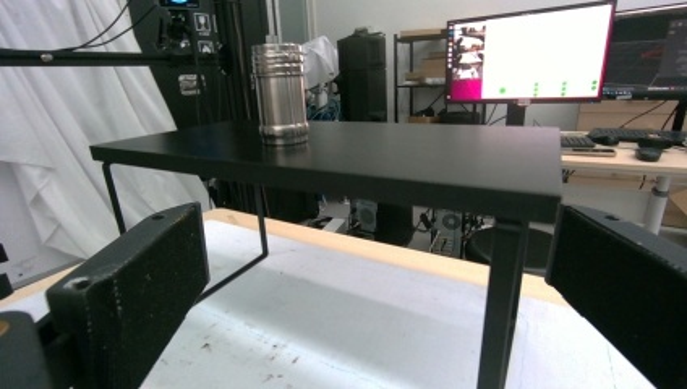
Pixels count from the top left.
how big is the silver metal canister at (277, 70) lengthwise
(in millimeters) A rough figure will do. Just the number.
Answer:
76
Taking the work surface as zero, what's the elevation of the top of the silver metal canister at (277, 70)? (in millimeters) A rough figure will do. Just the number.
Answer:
288
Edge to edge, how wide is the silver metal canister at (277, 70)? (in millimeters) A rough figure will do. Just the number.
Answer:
37
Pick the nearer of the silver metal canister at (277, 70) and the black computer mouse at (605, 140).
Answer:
silver metal canister
